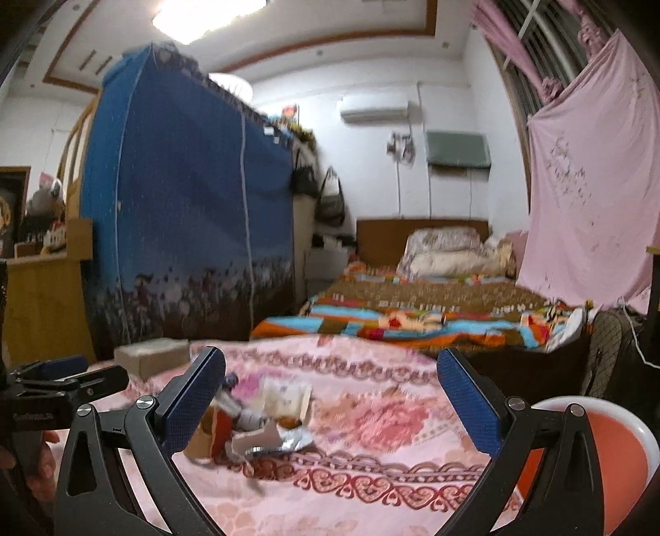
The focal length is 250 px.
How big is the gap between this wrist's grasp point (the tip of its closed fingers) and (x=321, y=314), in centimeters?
83.0

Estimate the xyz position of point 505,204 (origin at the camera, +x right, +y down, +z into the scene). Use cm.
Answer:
(166.3, -65.8, 187.1)

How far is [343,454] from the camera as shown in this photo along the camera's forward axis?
175 millimetres

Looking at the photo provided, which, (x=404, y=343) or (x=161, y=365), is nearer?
(x=161, y=365)

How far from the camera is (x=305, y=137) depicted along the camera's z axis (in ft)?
8.41

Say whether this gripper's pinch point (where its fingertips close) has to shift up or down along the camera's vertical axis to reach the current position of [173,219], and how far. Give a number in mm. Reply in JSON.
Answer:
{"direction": "up", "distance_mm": 257}

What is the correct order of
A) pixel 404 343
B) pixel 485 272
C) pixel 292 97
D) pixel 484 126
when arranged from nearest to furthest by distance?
pixel 404 343
pixel 485 272
pixel 484 126
pixel 292 97

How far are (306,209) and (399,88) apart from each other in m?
1.89

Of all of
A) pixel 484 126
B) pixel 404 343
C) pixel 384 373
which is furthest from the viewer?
pixel 484 126

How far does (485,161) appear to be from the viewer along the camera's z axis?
2120mm

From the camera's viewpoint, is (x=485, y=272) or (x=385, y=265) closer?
(x=485, y=272)

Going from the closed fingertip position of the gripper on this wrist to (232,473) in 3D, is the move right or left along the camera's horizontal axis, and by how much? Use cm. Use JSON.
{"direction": "left", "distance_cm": 7.9}

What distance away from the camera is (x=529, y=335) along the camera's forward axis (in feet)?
1.85

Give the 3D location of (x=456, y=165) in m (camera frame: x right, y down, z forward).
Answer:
(1.379, -1.172, 2.279)

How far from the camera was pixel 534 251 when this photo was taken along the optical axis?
4.270ft

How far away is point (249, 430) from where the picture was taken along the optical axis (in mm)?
199

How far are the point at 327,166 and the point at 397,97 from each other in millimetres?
1161

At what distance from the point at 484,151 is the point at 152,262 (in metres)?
2.97

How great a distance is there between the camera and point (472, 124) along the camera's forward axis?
2162mm

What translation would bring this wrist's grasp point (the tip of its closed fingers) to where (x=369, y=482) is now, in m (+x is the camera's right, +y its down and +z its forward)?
(0.029, 0.113, 0.007)

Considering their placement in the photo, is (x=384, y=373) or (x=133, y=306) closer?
(x=384, y=373)

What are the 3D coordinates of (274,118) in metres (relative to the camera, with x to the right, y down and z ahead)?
(-0.641, -1.928, 2.642)

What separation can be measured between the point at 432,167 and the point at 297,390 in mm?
2736

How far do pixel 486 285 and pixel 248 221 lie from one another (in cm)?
158.6

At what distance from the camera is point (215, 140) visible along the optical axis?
1.06m

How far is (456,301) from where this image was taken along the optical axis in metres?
1.18

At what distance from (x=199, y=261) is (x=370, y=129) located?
241.8cm
